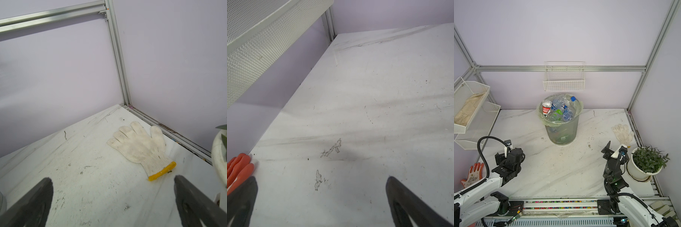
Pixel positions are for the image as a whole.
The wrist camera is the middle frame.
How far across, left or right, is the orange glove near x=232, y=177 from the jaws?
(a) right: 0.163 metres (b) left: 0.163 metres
(b) left: 0.163 metres
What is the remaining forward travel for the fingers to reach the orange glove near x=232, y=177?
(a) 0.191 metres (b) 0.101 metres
(b) 0.101 metres
